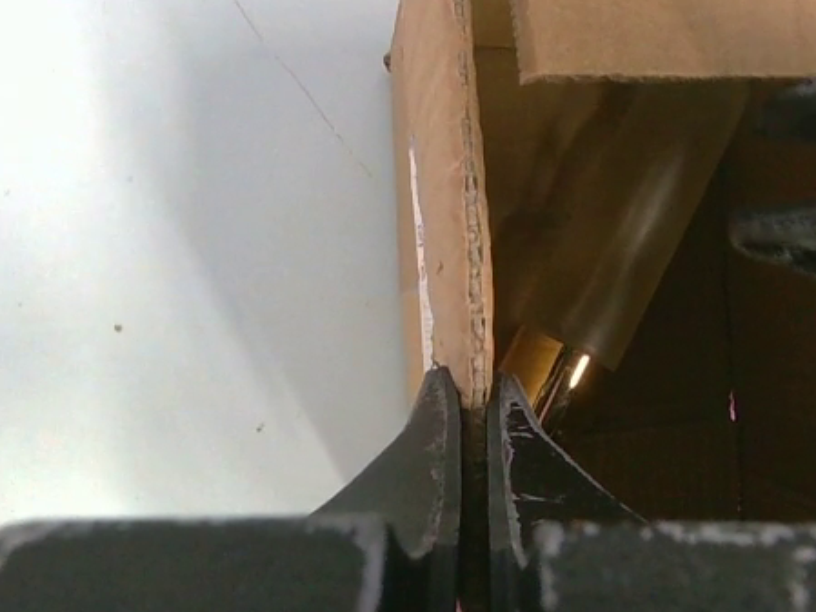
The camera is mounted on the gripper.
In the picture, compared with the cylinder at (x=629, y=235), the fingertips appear lower.
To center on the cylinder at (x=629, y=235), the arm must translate right.
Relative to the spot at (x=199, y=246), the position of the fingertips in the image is lower.
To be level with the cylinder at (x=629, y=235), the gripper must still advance 99 mm.
